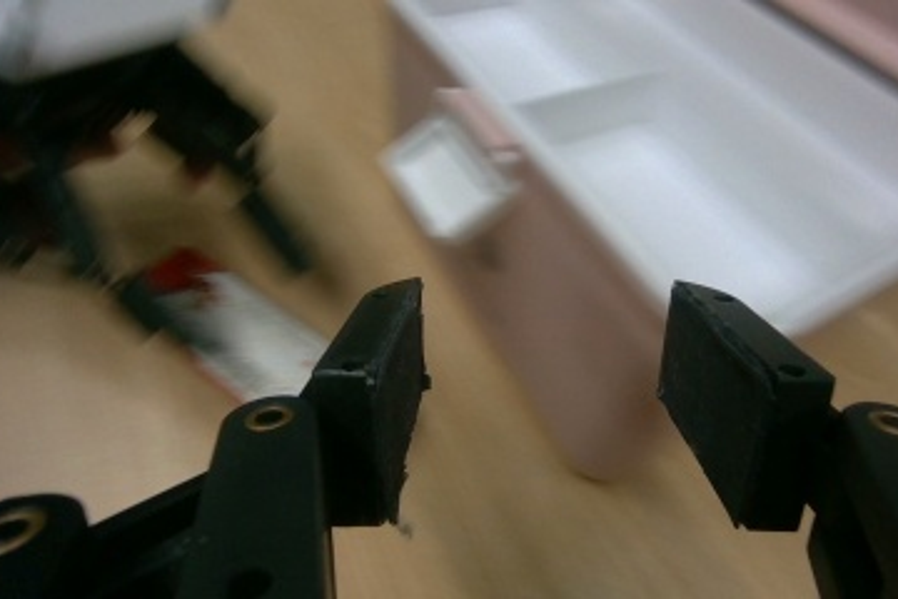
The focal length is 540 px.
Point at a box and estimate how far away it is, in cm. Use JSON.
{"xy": [647, 143], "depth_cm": 22.1}
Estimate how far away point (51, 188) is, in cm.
17.3
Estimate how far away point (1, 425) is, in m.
0.22
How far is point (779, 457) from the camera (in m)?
0.07
